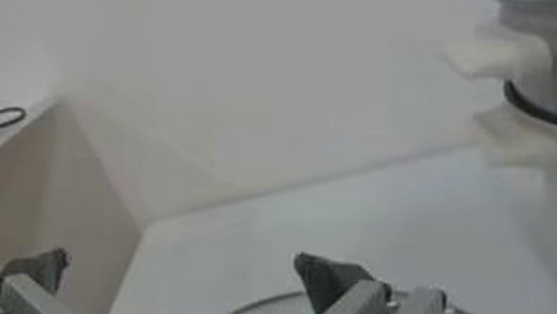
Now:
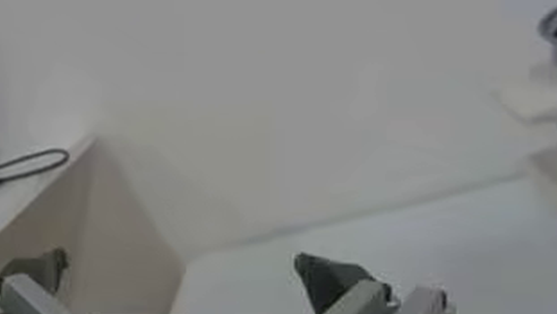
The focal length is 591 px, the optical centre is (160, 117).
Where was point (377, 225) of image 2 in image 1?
[334, 189]
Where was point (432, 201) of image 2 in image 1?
[388, 167]
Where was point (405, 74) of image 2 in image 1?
[366, 40]
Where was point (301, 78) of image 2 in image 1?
[264, 41]
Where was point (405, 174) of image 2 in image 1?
[363, 140]
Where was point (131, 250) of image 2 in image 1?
[92, 212]
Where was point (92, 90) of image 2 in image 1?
[54, 50]
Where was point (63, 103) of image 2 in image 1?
[25, 63]
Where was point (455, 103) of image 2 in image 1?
[414, 70]
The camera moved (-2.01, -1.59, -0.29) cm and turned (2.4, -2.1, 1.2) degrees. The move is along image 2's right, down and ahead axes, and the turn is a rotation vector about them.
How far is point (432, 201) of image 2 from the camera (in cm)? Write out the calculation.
In image 1: (388, 167)
Lens distortion: small
Corrected for the turn = (388, 167) rotated by (-2.4, 2.1, -1.2) degrees = (416, 188)
Shift in x = 416 − 432 = -16 px
Pixels from centre = 416 − 160 = 256 px
Depth = (focal length × move right − pixels from centre × move ahead) / shift = (591 × (-2.01) − 256 × (-0.29)) / (-16) = (-1187.91 − (-74.24)) / (-16) = -1113.67 / (-16) = 69.6 cm
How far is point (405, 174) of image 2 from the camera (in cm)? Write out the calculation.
In image 1: (363, 140)
Lens distortion: small
Corrected for the turn = (363, 140) rotated by (-2.4, 2.1, -1.2) degrees = (389, 161)
Shift in x = 389 − 405 = -16 px
Pixels from centre = 389 − 160 = 229 px
Depth = (focal length × move right − pixels from centre × move ahead) / shift = (591 × (-2.01) − 229 × (-0.29)) / (-16) = (-1187.91 − (-66.41)) / (-16) = -1121.5 / (-16) = 70.1 cm
